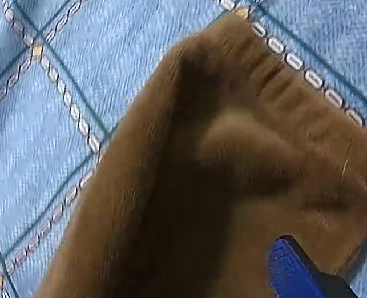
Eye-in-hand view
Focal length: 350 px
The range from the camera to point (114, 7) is 25.4 cm.
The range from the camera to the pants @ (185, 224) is 18.6 cm.
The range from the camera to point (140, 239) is 18.9 cm.
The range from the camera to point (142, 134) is 18.0 cm.
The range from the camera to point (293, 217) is 17.0 cm.
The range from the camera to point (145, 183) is 17.6 cm.
